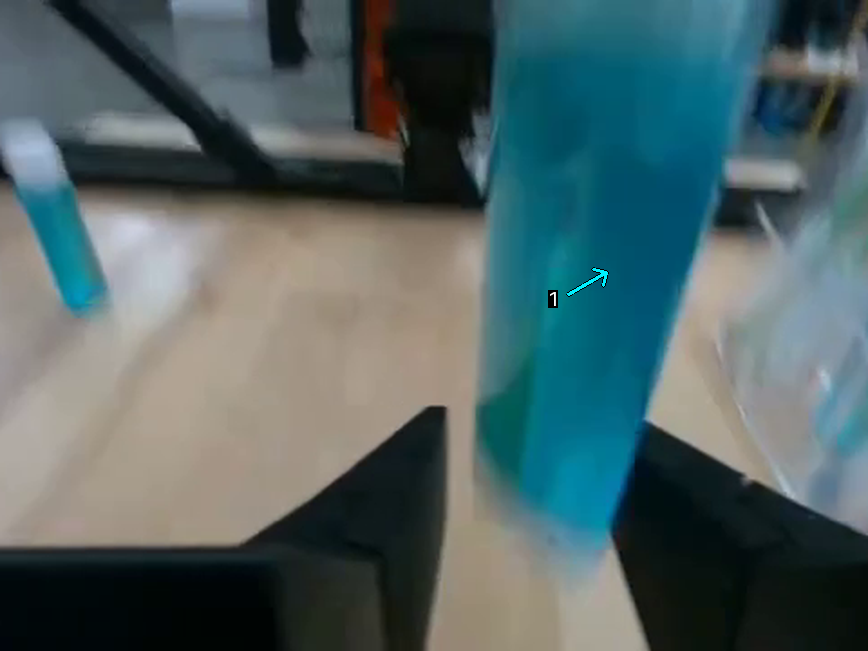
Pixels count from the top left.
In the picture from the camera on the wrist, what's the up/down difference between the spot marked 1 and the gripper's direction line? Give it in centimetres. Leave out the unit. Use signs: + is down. -3.8
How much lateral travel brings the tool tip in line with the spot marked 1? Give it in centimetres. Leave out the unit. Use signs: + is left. -0.6
